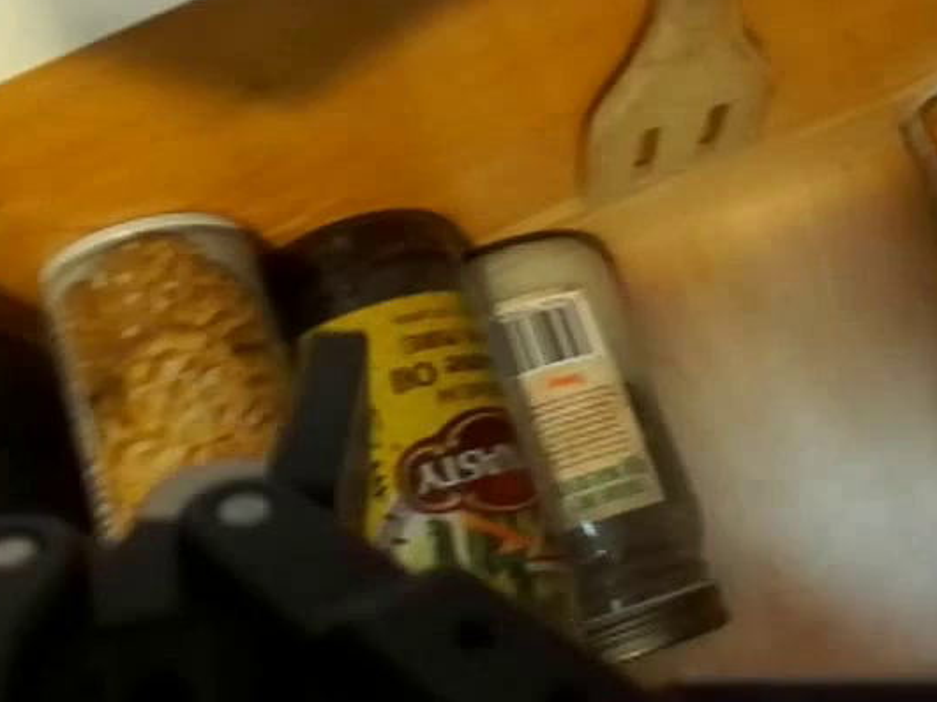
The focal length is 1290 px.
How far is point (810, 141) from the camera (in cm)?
45.8
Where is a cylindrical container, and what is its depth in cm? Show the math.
Pixel: (574, 369)
Endpoints: (531, 234), (666, 645)
Apparent size = sqrt((666 - 531)^2 + (645 - 234)^2) = 433 px
True size ≈ 13.7 cm
Distance = focal length * true size / apparent size = 1290 * 13.7 / 433 = 40.8 cm
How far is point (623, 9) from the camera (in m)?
0.30
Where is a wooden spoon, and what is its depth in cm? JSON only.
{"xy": [683, 101], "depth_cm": 35.3}
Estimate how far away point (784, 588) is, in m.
0.44
